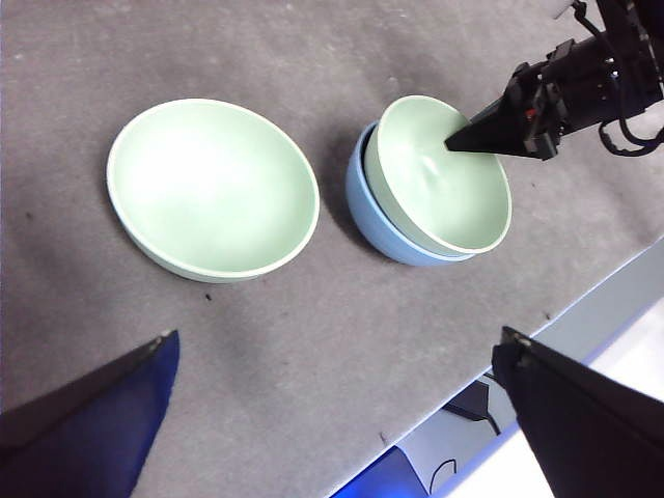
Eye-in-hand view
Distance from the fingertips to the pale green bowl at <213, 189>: 0.262 metres.
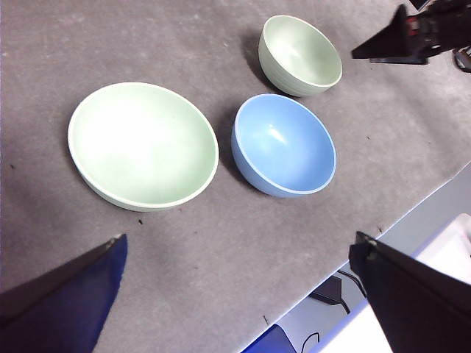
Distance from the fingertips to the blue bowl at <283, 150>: 0.331 metres.
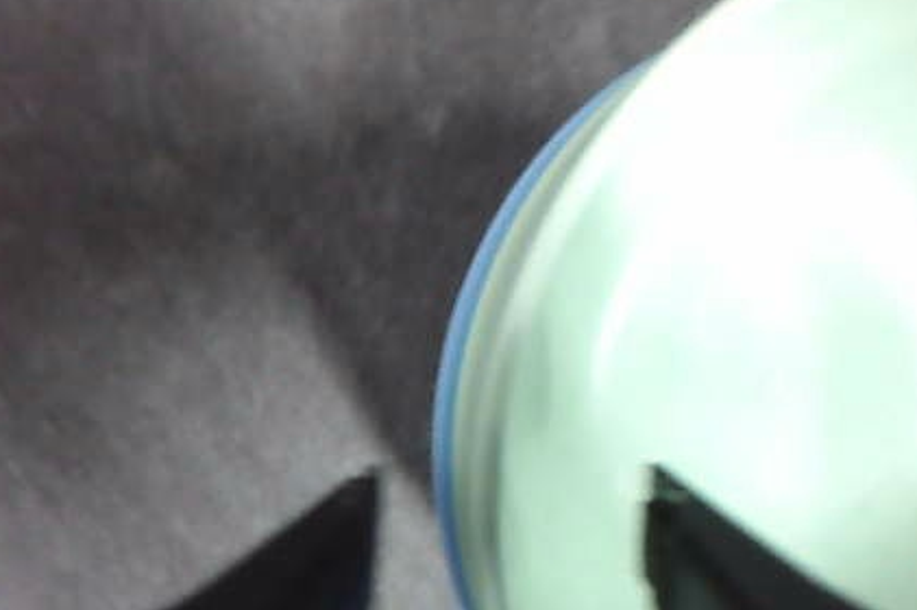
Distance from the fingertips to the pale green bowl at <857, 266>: 0.096 metres.
